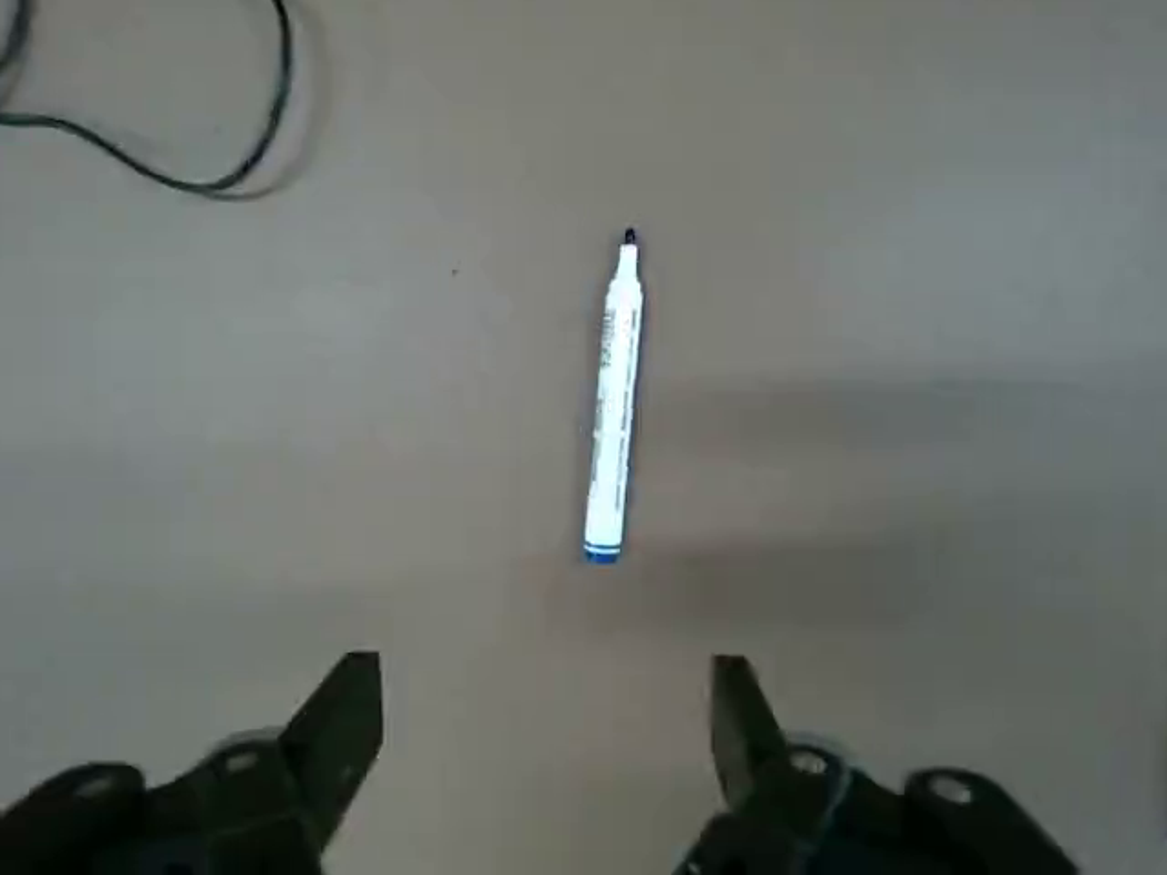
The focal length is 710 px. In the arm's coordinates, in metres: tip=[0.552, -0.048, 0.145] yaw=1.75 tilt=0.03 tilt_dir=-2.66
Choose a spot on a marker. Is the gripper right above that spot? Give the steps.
Marker: at (626, 296)
Going straight down, the gripper lands at: (576, 531)
Error right in the image ≈ 0.021 m
Error up in the image ≈ 0.100 m
Image right, in the arm's axes = (cos(yaw), sin(yaw)) = (cos(1.75), sin(1.75)) = (-0.178, 0.984)
Image up, in the arm's axes = (-sin(yaw), cos(yaw)) = (-0.984, -0.178)
Move = error right × image right + error up × image up = 0.021 × (-0.178, 0.984) + 0.100 × (-0.984, -0.178) = (-0.102, 0.003) m
Goal = tip + move = (0.552, -0.048) + (-0.102, 0.003) = (0.450, -0.045) m
Distance to move = √((-0.102)² + 0.003²) = 0.102 m
Lined up (within 0.02 m)? 0.102 ≥ 0.02, so no
